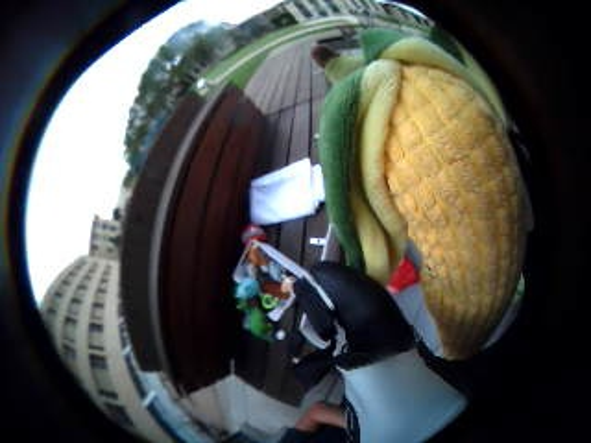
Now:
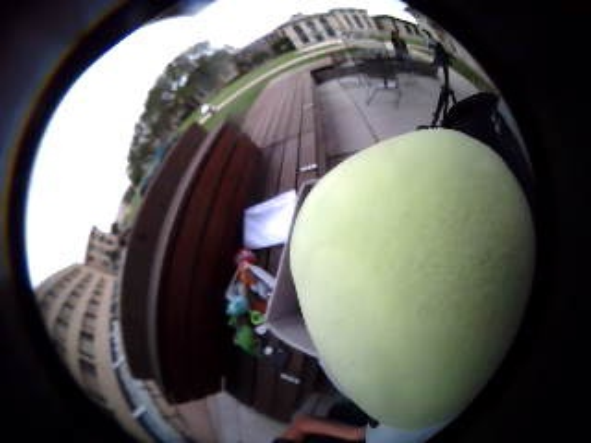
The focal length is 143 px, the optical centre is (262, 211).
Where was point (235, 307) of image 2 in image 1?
[244, 290]
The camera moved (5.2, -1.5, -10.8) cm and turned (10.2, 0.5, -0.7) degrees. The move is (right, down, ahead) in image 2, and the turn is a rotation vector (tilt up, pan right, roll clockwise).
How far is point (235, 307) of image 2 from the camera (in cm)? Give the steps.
In image 1: (244, 290)
Lens distortion: too large to triangulate
Depth by eye ~ 68.0 cm
